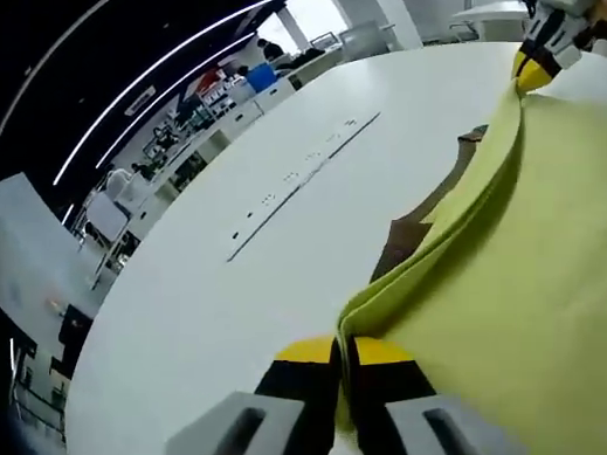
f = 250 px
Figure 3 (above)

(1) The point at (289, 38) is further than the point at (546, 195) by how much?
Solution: 194.1 in
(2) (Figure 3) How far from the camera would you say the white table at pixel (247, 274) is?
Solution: 9.3 in
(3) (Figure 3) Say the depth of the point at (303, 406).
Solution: 2.3 in
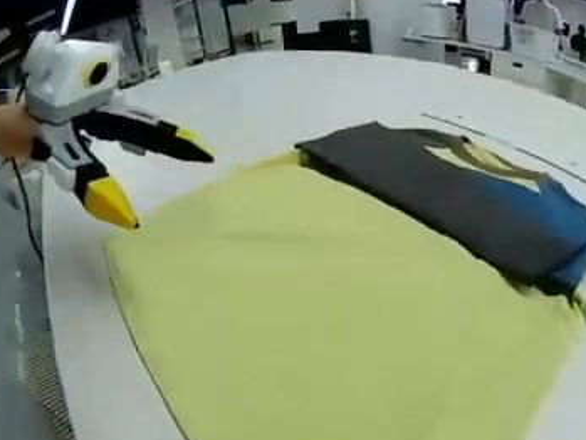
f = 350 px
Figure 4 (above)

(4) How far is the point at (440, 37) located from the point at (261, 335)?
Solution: 107.8 in
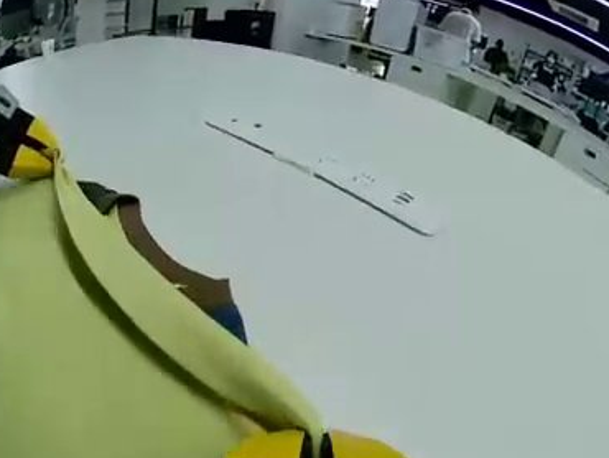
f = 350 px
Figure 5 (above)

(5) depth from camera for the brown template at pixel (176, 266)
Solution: 7.7 in
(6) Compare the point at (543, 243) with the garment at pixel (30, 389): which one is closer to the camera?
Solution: the garment at pixel (30, 389)
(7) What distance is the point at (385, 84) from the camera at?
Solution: 32.3 in
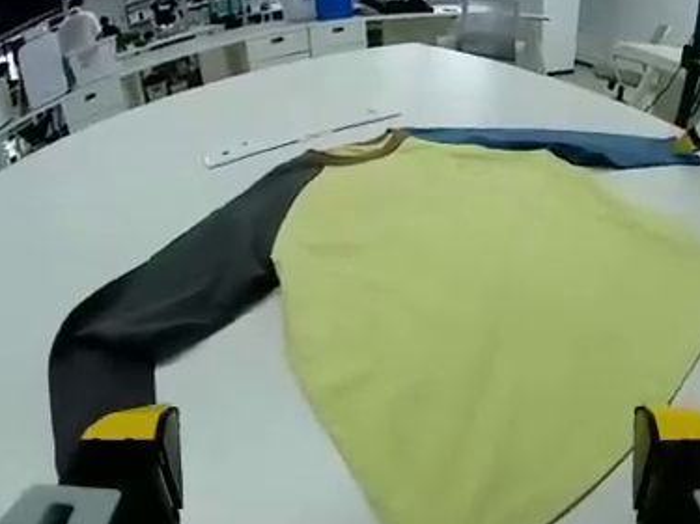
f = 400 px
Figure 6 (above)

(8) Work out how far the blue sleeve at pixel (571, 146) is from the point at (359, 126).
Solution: 11.5 in
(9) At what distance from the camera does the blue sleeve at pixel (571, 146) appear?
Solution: 16.4 in
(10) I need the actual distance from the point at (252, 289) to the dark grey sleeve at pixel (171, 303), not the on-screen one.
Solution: 2.6 in
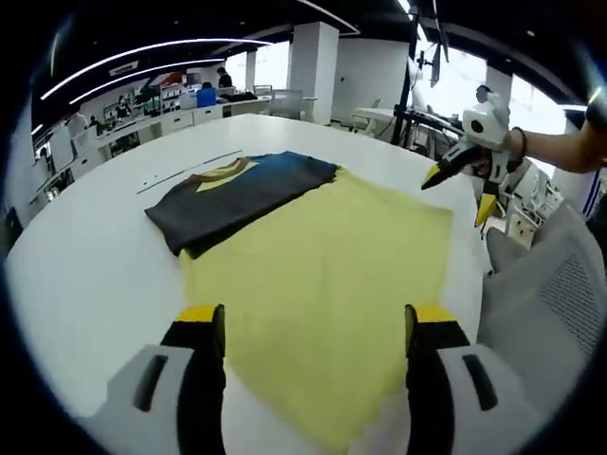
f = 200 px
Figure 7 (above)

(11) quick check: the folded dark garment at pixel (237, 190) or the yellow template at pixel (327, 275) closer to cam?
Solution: the yellow template
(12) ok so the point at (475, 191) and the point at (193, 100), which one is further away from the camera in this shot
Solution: the point at (193, 100)
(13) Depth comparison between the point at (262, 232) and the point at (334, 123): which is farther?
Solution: the point at (334, 123)
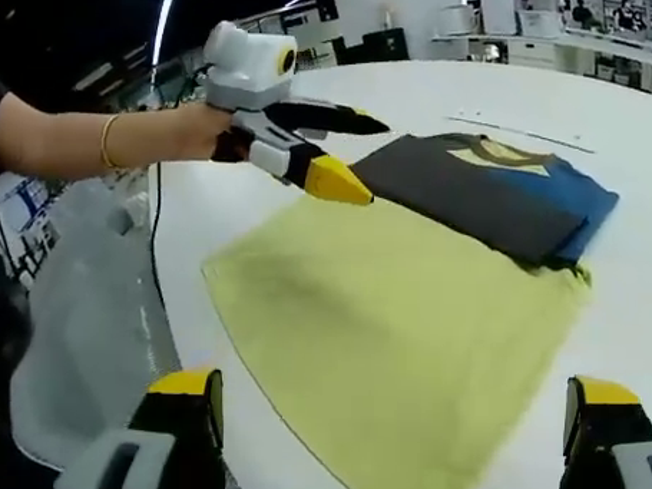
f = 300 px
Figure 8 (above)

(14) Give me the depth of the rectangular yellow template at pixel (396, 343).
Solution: 8.4 in
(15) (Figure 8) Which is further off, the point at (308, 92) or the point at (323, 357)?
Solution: the point at (308, 92)
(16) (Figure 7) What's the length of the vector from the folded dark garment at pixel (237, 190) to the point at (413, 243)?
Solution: 10.5 in
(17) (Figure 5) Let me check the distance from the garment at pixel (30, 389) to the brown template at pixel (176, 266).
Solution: 4.4 in
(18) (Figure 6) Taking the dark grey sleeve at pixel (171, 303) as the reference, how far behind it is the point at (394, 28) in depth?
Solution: 108.8 in
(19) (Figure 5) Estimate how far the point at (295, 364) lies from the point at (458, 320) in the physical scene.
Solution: 4.3 in
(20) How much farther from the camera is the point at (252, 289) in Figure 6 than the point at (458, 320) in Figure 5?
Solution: 3.5 in
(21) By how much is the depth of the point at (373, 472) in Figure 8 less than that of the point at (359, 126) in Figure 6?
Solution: 15.2 in
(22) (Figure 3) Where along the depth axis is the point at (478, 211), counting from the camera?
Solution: 4.9 in
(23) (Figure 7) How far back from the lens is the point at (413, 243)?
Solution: 9.1 in
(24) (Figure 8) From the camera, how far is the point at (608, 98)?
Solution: 17.0 in
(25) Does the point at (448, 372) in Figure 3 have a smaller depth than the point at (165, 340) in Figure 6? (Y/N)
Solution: Y
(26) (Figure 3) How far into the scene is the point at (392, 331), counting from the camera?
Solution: 4.4 in
